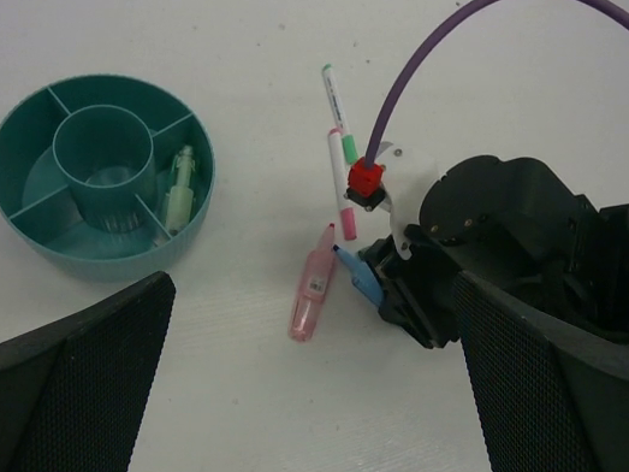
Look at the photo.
So how far away from us is the spot at pixel (282, 19) in this picture?
Answer: 21.2 inches.
camera to the teal round organiser near (13, 166) distance pls
Answer: 14.0 inches.
Please tell me the depth of the spot at pixel (523, 9) as seen from the camera.
Answer: 26.1 inches.
Give an estimate of the distance between the spot at pixel (37, 166) and the teal round organiser near (13, 166).
Answer: 1.2 inches.
distance camera the spot at pixel (37, 166)
Answer: 15.2 inches.
